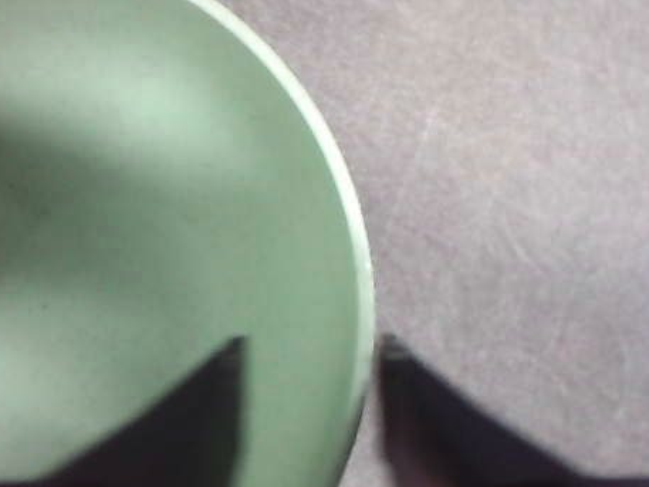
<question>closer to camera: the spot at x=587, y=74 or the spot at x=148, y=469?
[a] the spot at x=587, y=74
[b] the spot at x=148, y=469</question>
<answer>[b] the spot at x=148, y=469</answer>
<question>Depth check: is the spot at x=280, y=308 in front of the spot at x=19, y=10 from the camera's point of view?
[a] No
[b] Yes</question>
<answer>[a] No</answer>
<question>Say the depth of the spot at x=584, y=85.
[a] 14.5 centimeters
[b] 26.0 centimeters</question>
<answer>[b] 26.0 centimeters</answer>
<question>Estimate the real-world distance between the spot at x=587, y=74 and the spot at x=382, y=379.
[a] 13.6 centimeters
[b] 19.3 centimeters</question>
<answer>[b] 19.3 centimeters</answer>
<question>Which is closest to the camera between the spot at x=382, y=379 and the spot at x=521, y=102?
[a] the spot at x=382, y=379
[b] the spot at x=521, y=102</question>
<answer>[a] the spot at x=382, y=379</answer>
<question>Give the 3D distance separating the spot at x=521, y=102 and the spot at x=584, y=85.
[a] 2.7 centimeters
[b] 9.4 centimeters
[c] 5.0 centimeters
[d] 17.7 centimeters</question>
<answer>[a] 2.7 centimeters</answer>
